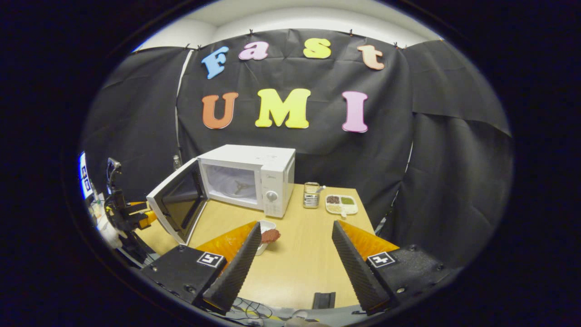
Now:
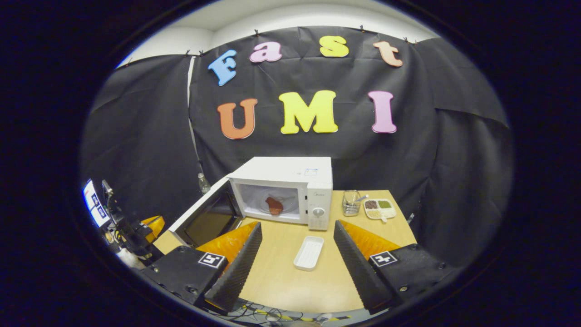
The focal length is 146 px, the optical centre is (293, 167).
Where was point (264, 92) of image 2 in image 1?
[246, 87]
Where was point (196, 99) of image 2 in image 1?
[185, 89]
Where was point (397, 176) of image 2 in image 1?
[367, 176]
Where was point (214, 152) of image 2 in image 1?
[193, 140]
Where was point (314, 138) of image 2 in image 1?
[285, 133]
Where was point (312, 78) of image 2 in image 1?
[291, 76]
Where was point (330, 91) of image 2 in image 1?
[306, 90]
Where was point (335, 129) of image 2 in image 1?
[306, 125]
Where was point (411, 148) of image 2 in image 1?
[383, 149]
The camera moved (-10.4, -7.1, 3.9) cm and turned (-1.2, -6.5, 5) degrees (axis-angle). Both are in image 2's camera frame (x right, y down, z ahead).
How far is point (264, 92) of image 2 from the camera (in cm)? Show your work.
Match in image 1: (246, 87)
Lens distortion: too large to triangulate
Depth by eye ≈ 83.7 cm
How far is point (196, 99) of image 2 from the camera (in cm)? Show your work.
Match in image 1: (185, 89)
Lens distortion: too large to triangulate
Depth by eye ≈ 83.8 cm
